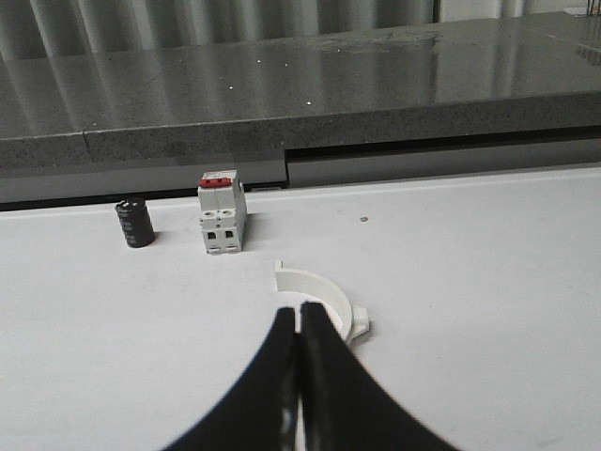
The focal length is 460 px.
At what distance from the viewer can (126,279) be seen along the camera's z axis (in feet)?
1.47

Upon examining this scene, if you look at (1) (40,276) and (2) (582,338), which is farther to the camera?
(1) (40,276)

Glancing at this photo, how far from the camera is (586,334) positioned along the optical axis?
335 mm

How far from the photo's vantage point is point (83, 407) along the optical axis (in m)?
0.32

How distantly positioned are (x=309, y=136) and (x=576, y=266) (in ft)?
0.98

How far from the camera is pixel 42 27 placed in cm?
105.2

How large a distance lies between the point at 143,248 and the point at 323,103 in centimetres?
27.0

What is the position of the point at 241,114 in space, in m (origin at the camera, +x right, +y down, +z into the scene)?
(-0.066, -0.120, 0.554)

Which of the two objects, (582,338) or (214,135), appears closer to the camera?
(582,338)

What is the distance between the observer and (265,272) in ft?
1.43

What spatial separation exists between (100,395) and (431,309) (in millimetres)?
255

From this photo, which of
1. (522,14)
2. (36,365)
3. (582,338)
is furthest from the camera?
(522,14)

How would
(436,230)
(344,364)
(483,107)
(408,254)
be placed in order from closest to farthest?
(344,364), (408,254), (436,230), (483,107)

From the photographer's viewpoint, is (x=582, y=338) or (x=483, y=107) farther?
(x=483, y=107)

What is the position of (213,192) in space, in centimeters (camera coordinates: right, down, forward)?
(-8.2, -2.2, 45.4)

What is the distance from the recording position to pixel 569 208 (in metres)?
0.49

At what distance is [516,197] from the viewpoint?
515mm

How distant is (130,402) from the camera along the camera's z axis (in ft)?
1.05

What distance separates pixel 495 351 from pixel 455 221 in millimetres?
181

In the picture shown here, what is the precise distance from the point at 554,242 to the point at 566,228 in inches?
1.23

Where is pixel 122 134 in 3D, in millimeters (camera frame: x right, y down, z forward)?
(-202, -92, 537)

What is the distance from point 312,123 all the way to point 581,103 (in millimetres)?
300

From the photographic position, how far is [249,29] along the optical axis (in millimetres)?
1061
